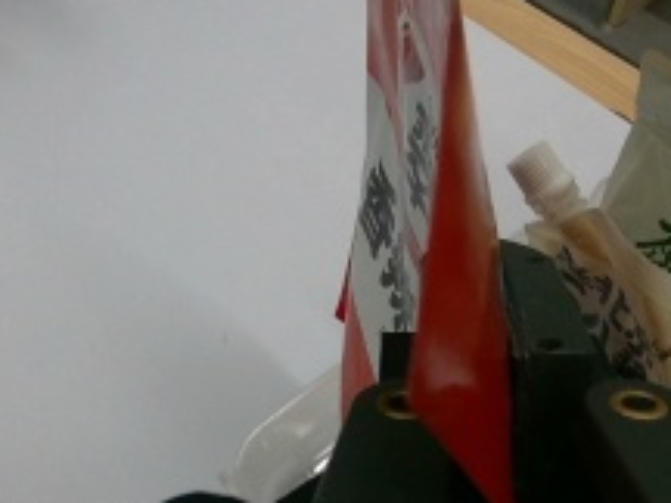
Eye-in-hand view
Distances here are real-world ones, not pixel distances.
* **straight-line distance the spot at (x=169, y=271) to the spot at (x=122, y=482):** 0.122 m
* **straight-line distance the spot at (x=153, y=197) to the spot at (x=653, y=312):** 0.323 m
* **straight-line distance the spot at (x=585, y=299) to the spot at (x=116, y=274):** 0.266 m
